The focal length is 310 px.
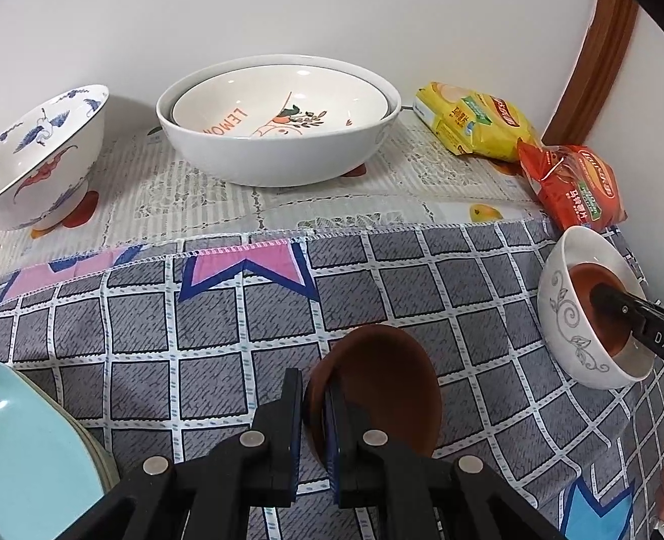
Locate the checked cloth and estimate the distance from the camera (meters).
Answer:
(213, 322), 0.165 meters

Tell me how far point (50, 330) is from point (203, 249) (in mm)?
116

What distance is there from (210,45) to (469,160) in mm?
308

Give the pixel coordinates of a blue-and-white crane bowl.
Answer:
(37, 160)

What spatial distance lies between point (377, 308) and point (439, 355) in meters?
0.05

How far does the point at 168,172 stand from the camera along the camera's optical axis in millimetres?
245

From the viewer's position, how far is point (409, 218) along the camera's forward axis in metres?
0.22

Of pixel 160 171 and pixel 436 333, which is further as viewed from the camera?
pixel 160 171

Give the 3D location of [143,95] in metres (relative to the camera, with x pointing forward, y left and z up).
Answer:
(0.259, 0.203, 0.201)

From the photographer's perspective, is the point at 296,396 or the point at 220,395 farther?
the point at 220,395

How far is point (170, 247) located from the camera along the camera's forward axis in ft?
0.58

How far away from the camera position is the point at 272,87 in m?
0.28

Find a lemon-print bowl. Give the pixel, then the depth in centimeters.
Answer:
(285, 104), 29.3 centimeters

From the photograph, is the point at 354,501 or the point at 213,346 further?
the point at 213,346

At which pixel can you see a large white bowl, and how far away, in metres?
(279, 149), 0.173 metres

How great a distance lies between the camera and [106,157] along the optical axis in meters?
0.26

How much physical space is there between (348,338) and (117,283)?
0.14 m

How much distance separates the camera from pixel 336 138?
0.583 feet

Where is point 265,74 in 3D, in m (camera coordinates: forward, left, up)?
(0.275, 0.065, 0.208)

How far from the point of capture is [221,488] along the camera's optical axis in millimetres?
53

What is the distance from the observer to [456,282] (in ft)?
0.66
